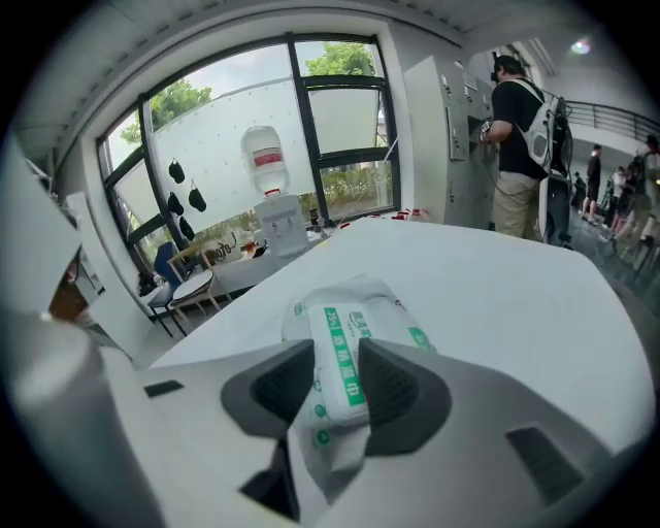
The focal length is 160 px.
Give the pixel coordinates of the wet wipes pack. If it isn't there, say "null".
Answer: column 361, row 305
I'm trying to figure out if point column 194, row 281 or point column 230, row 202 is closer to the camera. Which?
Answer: point column 194, row 281
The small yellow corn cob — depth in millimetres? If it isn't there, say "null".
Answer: null
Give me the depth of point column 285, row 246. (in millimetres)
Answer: 1138
